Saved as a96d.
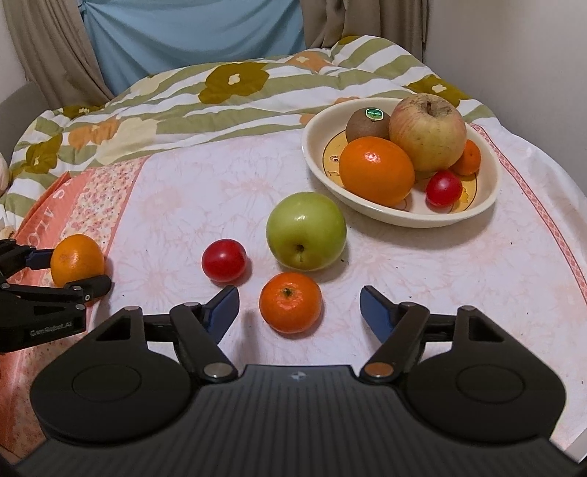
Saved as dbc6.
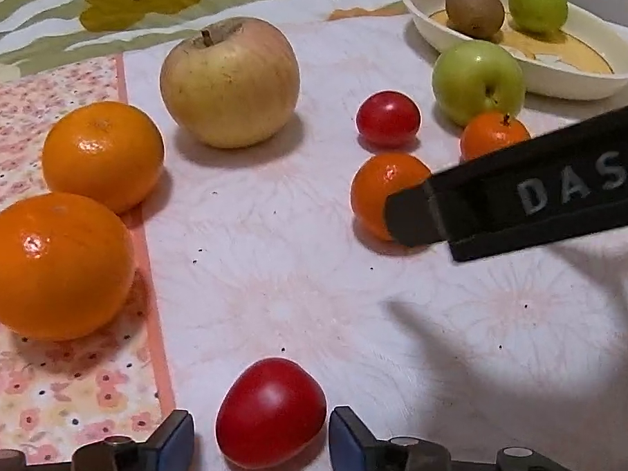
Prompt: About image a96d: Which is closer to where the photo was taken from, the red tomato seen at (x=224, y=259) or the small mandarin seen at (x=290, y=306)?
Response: The small mandarin

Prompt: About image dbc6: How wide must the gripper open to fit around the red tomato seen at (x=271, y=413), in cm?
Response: 3.5 cm

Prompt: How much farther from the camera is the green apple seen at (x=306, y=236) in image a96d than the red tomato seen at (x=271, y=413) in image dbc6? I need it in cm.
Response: 2.6 cm

